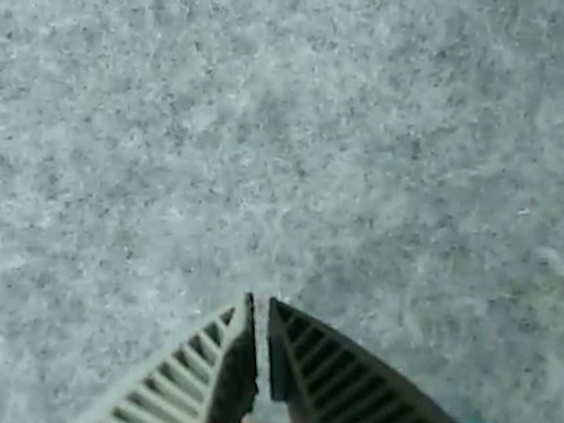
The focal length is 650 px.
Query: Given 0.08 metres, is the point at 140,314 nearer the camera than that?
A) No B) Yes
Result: A
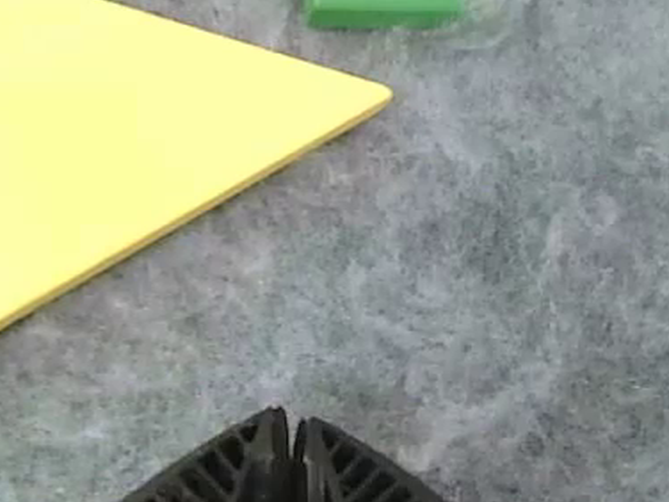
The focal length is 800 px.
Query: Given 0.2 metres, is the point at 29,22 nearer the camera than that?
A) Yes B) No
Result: A
